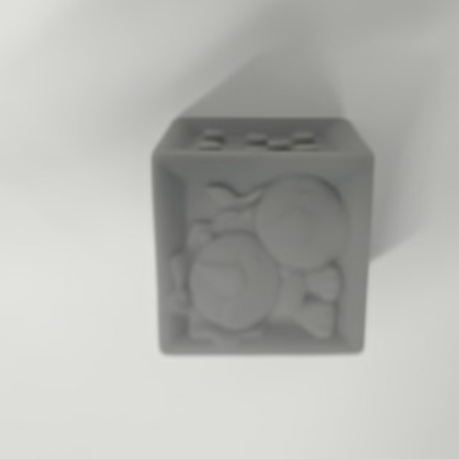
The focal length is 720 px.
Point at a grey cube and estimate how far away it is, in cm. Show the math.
Location: (262, 200)
Edges: (156, 235), (369, 235)
Span in the image = 369 - 156 = 213 px
Physical span ~ 5.3 cm
Depth = focal length * physical span / span in the image = 720 * 5.3 / 213 = 17.9 cm
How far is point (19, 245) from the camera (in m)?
0.235
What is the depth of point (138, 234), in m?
0.234
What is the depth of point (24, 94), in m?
0.220
